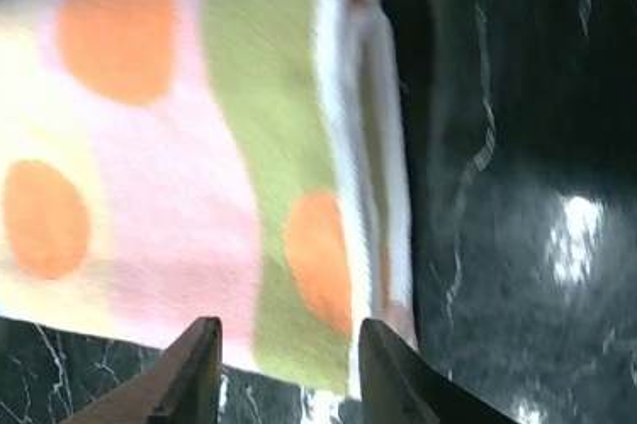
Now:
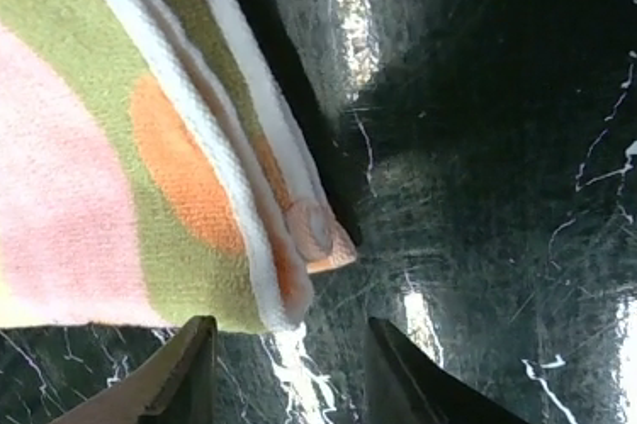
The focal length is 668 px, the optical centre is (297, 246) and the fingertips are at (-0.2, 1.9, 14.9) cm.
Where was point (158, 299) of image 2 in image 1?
[263, 350]
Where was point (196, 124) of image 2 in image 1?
[351, 233]
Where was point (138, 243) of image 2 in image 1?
[256, 301]
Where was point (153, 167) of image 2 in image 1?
[291, 248]
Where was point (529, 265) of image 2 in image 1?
[549, 389]
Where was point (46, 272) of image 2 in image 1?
[153, 300]
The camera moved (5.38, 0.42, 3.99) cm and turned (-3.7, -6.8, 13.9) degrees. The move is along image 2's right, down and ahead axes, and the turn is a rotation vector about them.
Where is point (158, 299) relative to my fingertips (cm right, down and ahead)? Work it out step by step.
In image 1: (263, 350)
Lens distortion: small
Corrected for the turn = (263, 350) rotated by (3.7, 6.8, -13.9) degrees = (362, 302)
Parallax in x = 362 - 158 = 204 px
Pixels from centre = 362 - 297 = 65 px
Depth = (focal length * move right - pixels from centre * move ahead) / parallax = (668 * 5.38 - 65 * 3.99) / 204 = (3593.84 - 259.35) / 204 = 3334.49 / 204 = 16.3 cm
Right of the camera = (x - centre x) * depth / focal length = (158 - 297) * 16.3 / 668 = -3.4 cm
Down from the camera = (y - centre y) * depth / focal length = (299 - 246) * 16.3 / 668 = 1.3 cm
From the fingertips = (right, down, depth) - fingertips = (-3.4, 1.3, 16.3) - (-0.2, 1.9, 14.9) = (-3.2, -0.6, 1.4) cm
Between the fingers? maybe
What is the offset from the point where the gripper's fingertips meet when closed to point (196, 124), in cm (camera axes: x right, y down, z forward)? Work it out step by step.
In image 1: (351, 233)
Lens distortion: small
Corrected for the turn = (351, 233) rotated by (3.7, 6.8, -13.9) degrees = (421, 167)
Parallax in x = 421 - 196 = 225 px
Pixels from centre = 421 - 297 = 124 px
Depth = (focal length * move right - pixels from centre * move ahead) / parallax = (668 * 5.38 - 124 * 3.99) / 225 = (3593.84 - 494.76) / 225 = 3099.08 / 225 = 13.8 cm
Right of the camera = (x - centre x) * depth / focal length = (196 - 297) * 13.8 / 668 = -2.1 cm
Down from the camera = (y - centre y) * depth / focal length = (124 - 246) * 13.8 / 668 = -2.5 cm
From the fingertips = (right, down, depth) - fingertips = (-2.1, -2.5, 13.8) - (-0.2, 1.9, 14.9) = (-1.9, -4.4, -1.1) cm
Between the fingers? no
